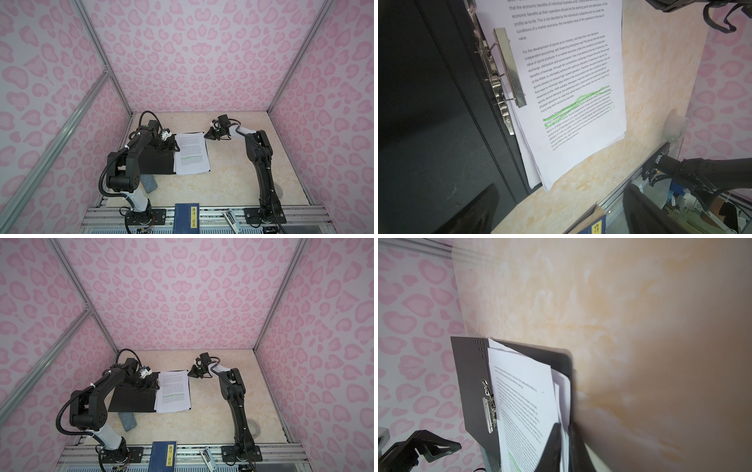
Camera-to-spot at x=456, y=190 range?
About 5.8 inches
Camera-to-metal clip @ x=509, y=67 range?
About 5.1 inches
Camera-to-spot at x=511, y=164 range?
About 7.0 inches
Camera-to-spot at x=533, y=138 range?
About 7.3 inches
